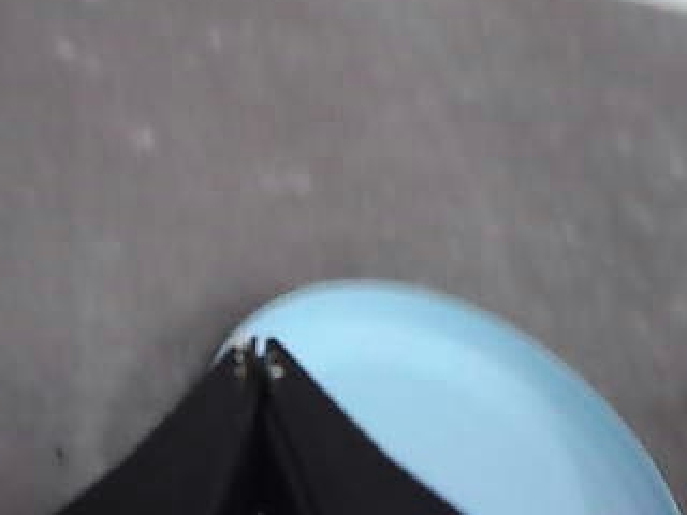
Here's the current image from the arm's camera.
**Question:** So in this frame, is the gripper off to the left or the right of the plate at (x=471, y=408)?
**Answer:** left

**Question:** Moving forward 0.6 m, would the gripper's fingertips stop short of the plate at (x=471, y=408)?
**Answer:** nope

